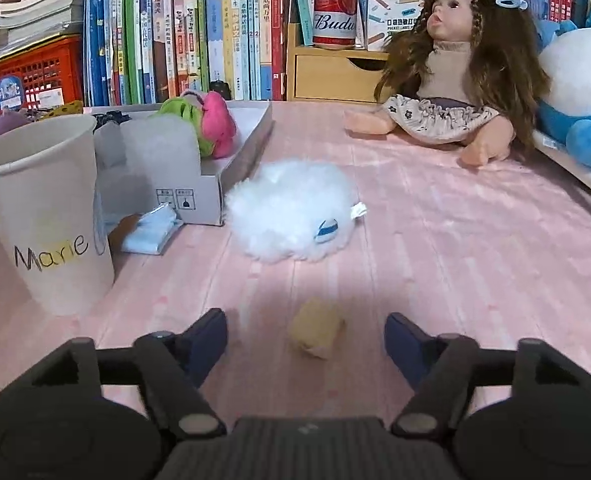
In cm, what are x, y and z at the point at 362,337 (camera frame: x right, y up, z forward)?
(3.1, -4.6, 17.0)

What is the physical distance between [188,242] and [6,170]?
0.128m

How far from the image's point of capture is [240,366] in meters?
0.156

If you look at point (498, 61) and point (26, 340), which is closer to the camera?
point (26, 340)

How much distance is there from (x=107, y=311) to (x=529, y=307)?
0.231 m

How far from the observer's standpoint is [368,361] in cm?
15.9

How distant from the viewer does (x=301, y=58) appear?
1.732 feet

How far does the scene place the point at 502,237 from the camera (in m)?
0.240

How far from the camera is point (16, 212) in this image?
0.434 ft

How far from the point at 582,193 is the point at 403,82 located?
0.248 m

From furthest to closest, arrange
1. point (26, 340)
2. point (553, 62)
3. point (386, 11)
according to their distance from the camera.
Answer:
point (386, 11) > point (553, 62) > point (26, 340)

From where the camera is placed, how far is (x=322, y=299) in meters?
0.189

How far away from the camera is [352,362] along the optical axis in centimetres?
15.9

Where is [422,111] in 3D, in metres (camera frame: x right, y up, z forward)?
(0.146, 0.148, 0.398)

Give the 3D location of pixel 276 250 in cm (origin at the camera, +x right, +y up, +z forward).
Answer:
(-1.1, -0.6, 21.3)

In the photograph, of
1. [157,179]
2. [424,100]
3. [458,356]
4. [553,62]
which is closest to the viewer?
[458,356]

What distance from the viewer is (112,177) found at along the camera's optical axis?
23.1cm

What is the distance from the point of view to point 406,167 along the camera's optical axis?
334mm

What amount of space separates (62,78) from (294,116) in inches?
17.00

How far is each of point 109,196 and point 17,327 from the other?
112mm

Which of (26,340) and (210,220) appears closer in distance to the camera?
(26,340)

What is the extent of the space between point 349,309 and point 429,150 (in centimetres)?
25.3

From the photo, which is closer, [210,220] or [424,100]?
[210,220]
